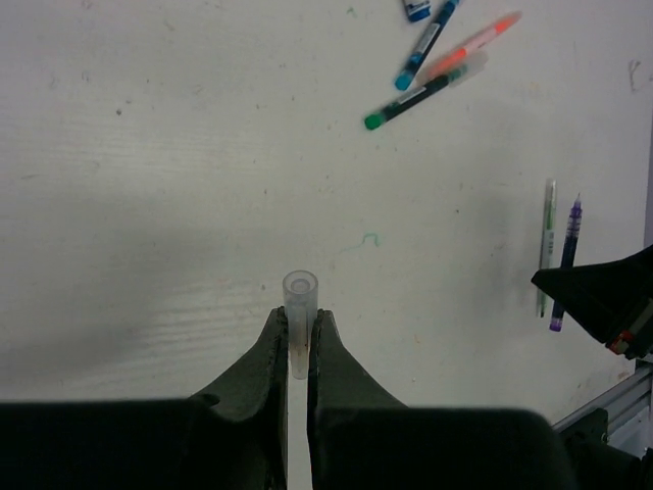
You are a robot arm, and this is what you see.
Prompt: whats closer to the camera the point at <335, 173> or the point at <565, 128>
(A) the point at <335, 173> (B) the point at <565, 128>
Response: (A)

Prompt: Please tell me the depth of the point at <99, 37> as seen from the camera.
(A) 173 mm (B) 325 mm
Response: (A)

Prompt: how far away is the point at <69, 91> from the camera in this shot
(A) 168 mm (B) 97 mm
Response: (A)

Prompt: What's the distance to the point at <179, 312> from the camera position?
(A) 137 mm (B) 93 mm (C) 64 mm (D) 202 mm
Response: (D)

